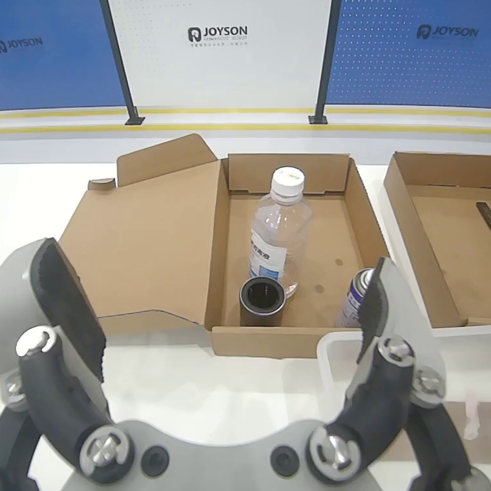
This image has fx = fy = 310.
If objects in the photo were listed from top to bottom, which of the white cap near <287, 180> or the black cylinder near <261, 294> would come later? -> the black cylinder
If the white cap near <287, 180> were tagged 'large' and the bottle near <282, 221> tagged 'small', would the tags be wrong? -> yes
